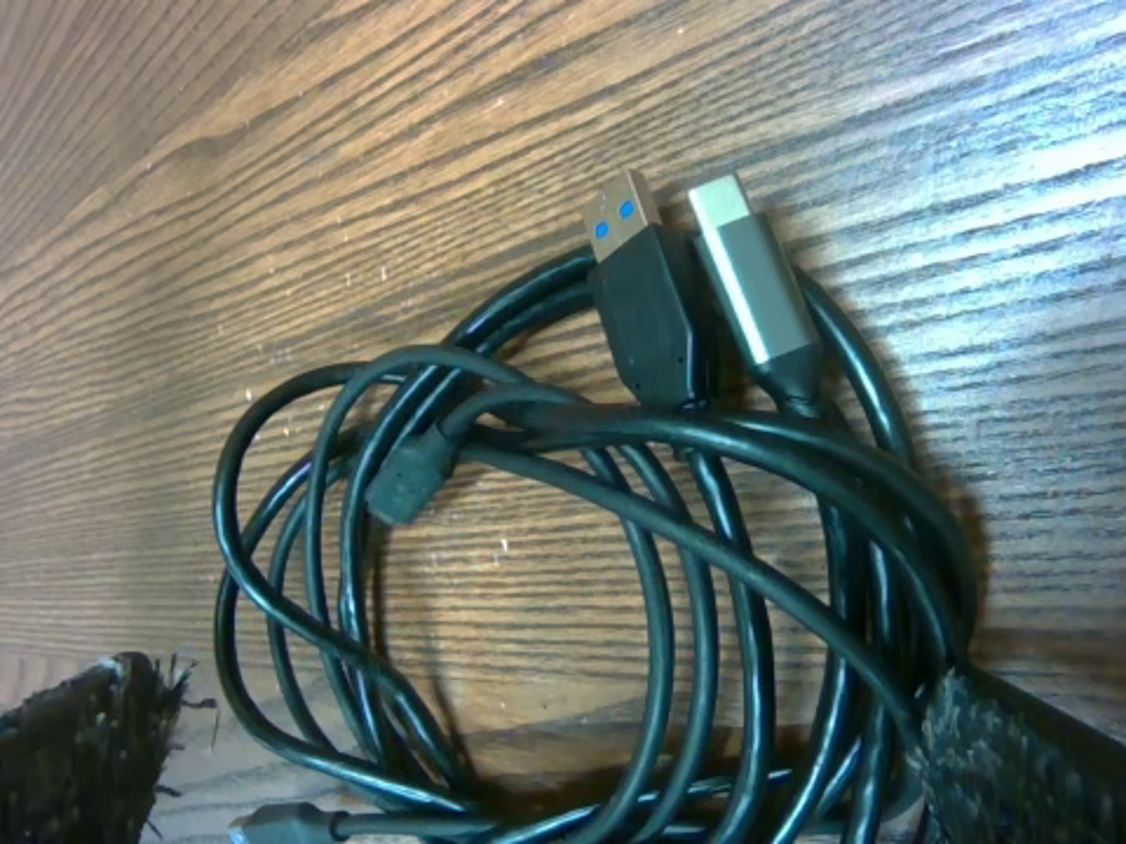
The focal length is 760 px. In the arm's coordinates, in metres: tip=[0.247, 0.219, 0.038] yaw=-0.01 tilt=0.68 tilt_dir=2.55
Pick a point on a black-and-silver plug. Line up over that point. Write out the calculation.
Black-and-silver plug: pixel (765, 312)
Where the gripper would land: (695, 609)
Offset right in the image: about 0.016 m
Offset up in the image: about 0.049 m
Image right, in the arm's axes = (cos(yaw), sin(yaw)) = (cos(-0.01), sin(-0.01)) = (1.000, -0.010)
Image up, in the arm's axes = (-sin(yaw), cos(yaw)) = (0.010, 1.000)
Move = offset right * image right + offset up * image up = 0.016 * (1.000, -0.010) + 0.049 * (0.010, 1.000) = (0.016, 0.049) m
Goal = tip + move = (0.247, 0.219) + (0.016, 0.049) = (0.263, 0.268) m
Length of the move = sqrt(0.016^2 + 0.049^2) = 0.052 m
Lined up before the move (within 0.02 m)? 0.052 >= 0.02, so no
